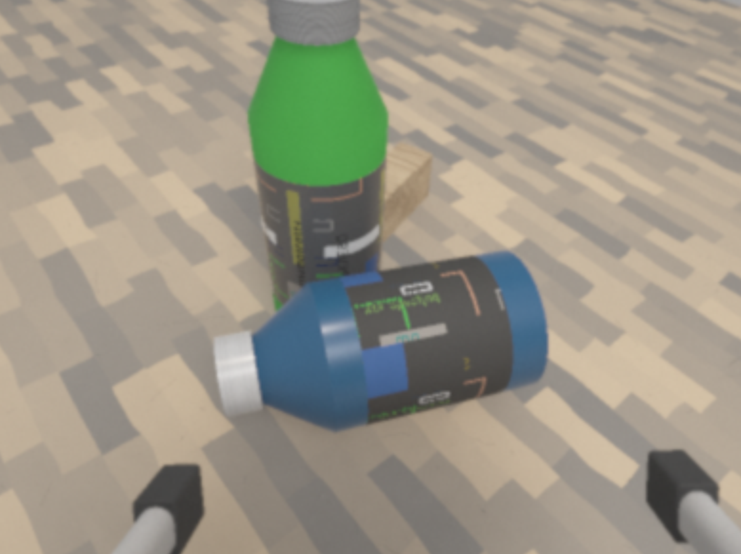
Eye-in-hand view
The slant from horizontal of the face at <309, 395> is 72 degrees.
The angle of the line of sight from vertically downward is 45 degrees.
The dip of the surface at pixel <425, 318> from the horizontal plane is 26 degrees.
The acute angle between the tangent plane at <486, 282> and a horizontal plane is 6 degrees.
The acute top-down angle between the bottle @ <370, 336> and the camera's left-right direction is 15 degrees.
